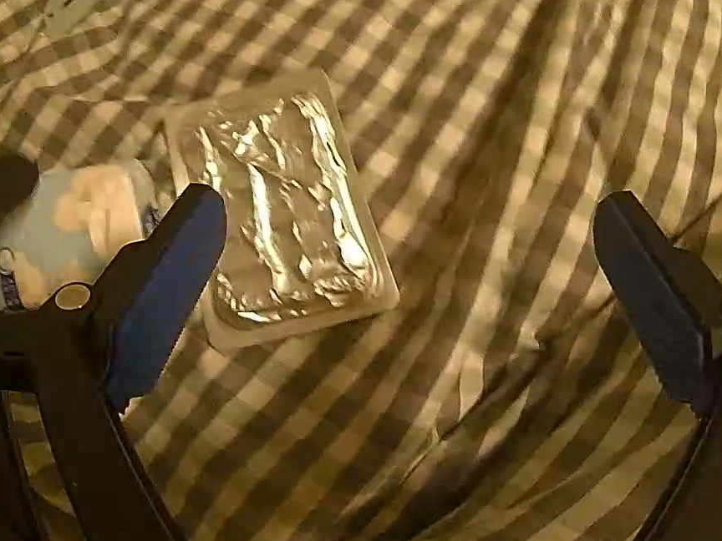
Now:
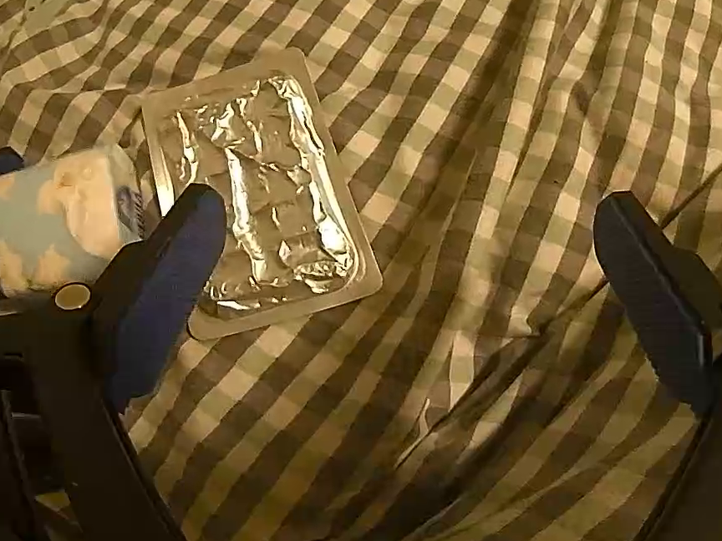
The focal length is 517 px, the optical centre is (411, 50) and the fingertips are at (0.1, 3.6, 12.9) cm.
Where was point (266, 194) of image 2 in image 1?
[288, 210]
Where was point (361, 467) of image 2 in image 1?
[376, 475]
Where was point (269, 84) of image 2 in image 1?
[292, 103]
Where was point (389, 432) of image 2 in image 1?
[405, 442]
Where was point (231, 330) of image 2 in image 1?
[251, 341]
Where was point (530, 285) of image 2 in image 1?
[539, 301]
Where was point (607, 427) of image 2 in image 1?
[608, 433]
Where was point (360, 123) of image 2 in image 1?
[379, 142]
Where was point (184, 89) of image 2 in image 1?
[206, 104]
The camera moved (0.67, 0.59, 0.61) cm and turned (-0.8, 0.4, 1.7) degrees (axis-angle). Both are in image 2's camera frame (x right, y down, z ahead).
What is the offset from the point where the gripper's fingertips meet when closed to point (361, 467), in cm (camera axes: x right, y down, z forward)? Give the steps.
Match in image 1: (376, 475)
Lens distortion: too large to triangulate
Estimated depth: about 11.3 cm
Right of the camera: about -1.5 cm
Down from the camera: about 12.1 cm
Offset = (right, down, depth) - fingertips = (-1.5, 12.1, 11.3) - (0.1, 3.6, 12.9) = (-1.6, 8.5, -1.6) cm
Between the fingers? no
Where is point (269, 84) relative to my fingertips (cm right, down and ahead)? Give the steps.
Match in image 1: (292, 103)
Lens distortion: small
With the camera's turn undone = (292, 103) rotated by (0.8, -0.4, -1.7) degrees = (290, 99)
Disparity in x = 290 - 269 = 21 px
Pixels from centre = 290 - 411 = -121 px
Depth = (focal length * move right - pixels from centre * move ahead) / disparity = (517 * 0.67 - (-121) * 0.61) / 21 = (346.39 - (-73.81)) / 21 = 420.2 / 21 = 20.0 cm
Right of the camera = (x - centre x) * depth / focal length = (269 - 411) * 20.0 / 517 = -5.5 cm
Down from the camera = (y - centre y) * depth / focal length = (84 - 50) * 20.0 / 517 = 1.3 cm
Offset = (right, down, depth) - fingertips = (-5.5, 1.3, 20.0) - (0.1, 3.6, 12.9) = (-5.6, -2.3, 7.1) cm
Between the fingers? no
